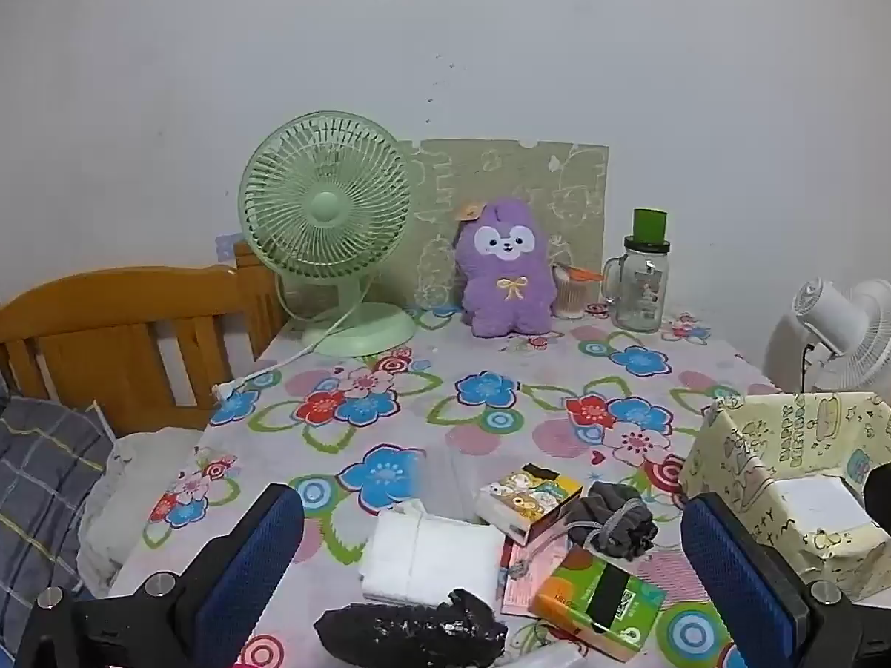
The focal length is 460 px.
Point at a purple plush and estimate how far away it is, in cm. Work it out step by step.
Location: (503, 263)
Edges: (464, 274), (548, 262)
Size in the image = sqrt((548 - 464)^2 + (274 - 262)^2) = 85 px
True size ≈ 12.9 cm
Depth = focal length * true size / size in the image = 460 * 12.9 / 85 = 69.8 cm
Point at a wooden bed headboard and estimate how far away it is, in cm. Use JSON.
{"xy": [107, 303], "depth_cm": 65.7}
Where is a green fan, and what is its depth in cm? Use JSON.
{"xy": [326, 193], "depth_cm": 47.1}
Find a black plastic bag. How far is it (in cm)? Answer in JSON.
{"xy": [408, 644], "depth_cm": 20.8}
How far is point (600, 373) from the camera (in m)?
0.571
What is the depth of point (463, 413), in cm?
48.7
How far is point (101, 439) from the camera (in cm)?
68.6
